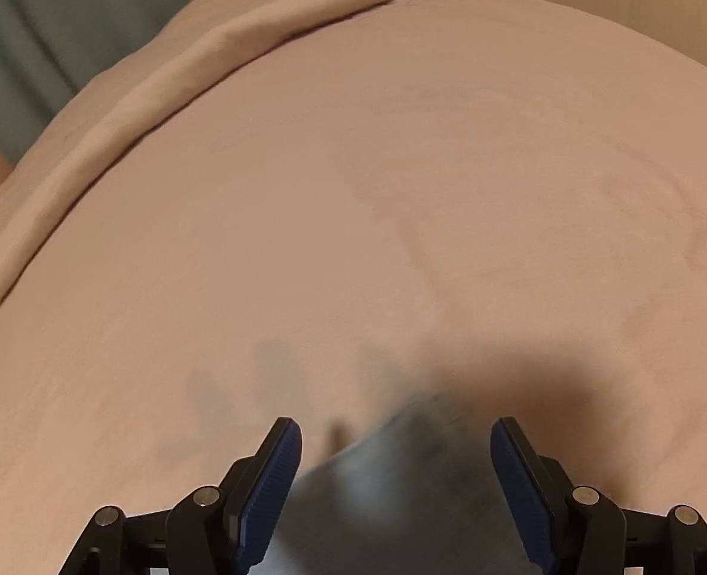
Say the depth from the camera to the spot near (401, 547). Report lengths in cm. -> 11.2 centimeters
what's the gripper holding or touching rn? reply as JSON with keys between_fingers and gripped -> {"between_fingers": "blue-grey cloth", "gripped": "unclear"}
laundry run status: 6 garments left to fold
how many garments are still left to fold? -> There are 6 garments left to fold.
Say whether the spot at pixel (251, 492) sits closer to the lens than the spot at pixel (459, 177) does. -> yes
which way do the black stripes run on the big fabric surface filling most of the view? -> no stripes, it's plain peach-tan
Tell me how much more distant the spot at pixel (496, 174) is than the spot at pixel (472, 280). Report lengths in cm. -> 3.1 centimeters
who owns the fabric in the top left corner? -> can't tell from a photo
